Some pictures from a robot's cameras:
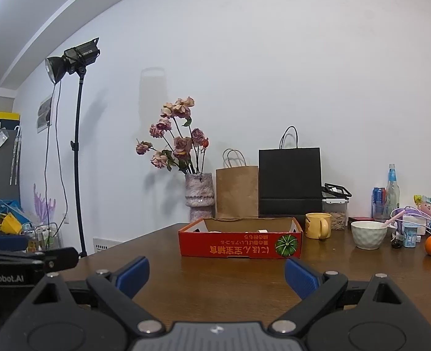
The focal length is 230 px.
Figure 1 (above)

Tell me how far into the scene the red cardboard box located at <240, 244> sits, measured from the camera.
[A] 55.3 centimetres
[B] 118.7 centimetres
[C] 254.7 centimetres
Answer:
A
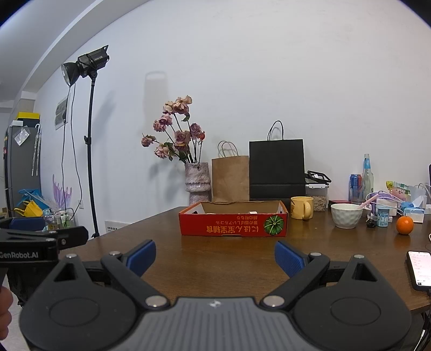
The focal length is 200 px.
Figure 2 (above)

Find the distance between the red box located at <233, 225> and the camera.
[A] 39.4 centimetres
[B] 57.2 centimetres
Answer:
B
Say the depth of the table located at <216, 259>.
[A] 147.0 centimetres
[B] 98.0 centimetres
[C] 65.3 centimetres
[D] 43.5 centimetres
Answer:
D
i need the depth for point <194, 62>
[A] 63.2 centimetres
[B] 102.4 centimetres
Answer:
B
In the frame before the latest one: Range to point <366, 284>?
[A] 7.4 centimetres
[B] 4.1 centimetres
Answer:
A
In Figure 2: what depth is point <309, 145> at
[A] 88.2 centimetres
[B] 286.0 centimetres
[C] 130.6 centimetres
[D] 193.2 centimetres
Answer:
A
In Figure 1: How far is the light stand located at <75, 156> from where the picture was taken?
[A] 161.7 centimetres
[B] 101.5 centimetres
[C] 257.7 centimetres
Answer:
B
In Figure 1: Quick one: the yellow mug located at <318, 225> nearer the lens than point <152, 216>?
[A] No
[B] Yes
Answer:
B
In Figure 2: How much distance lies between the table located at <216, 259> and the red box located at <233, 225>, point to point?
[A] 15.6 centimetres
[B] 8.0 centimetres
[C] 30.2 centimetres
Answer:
A
